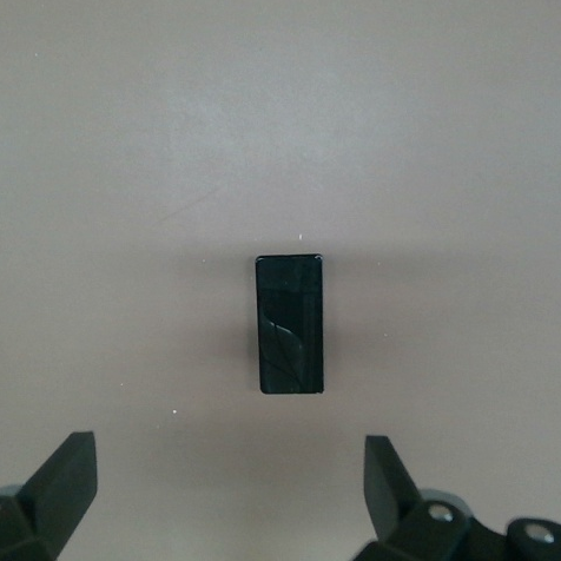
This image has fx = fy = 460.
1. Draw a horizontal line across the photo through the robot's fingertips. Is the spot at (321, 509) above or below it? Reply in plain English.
The spot at (321, 509) appears below the robot's fingertips in the photo.
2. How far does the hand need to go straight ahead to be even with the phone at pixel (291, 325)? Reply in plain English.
Still 33.4 centimeters.
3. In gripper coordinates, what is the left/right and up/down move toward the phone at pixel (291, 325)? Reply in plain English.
The gripper should go 4.3 centimeters to the right and 2.9 centimeters down.
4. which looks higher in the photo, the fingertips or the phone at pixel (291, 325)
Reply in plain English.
In the photo, the phone at pixel (291, 325) appears higher than the fingertips.
